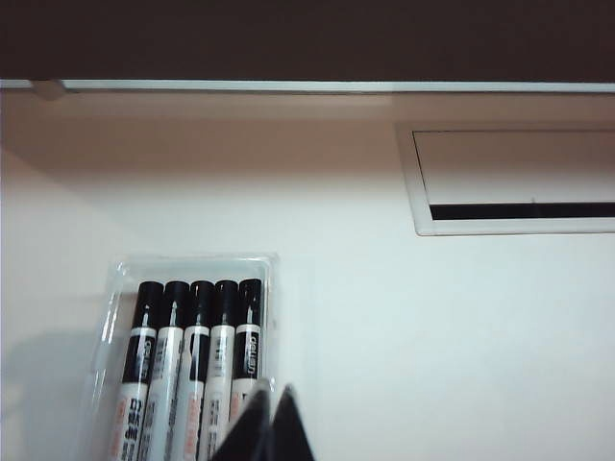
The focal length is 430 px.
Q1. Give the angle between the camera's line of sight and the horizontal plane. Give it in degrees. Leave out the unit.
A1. 59

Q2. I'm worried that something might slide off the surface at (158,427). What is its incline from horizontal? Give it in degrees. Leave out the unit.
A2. 3

